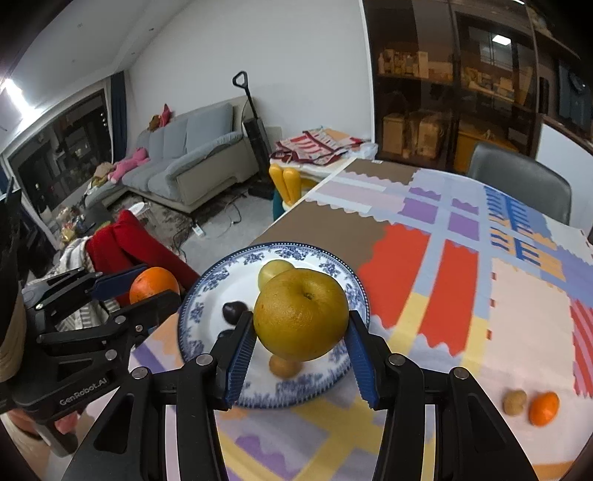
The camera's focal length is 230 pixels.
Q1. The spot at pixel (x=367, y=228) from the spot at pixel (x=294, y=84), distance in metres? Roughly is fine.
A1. Close to 1.6 m.

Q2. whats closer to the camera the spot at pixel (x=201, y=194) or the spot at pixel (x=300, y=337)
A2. The spot at pixel (x=300, y=337), by the look of it.

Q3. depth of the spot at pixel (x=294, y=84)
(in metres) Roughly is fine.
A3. Its depth is about 1.3 m.

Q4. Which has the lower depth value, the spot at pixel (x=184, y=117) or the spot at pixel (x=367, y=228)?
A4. The spot at pixel (x=367, y=228), by the look of it.

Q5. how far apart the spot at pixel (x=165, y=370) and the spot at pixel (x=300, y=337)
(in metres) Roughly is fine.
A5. Somewhere around 0.2 m.

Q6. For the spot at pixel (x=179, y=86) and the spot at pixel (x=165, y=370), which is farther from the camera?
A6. It would be the spot at pixel (x=179, y=86).

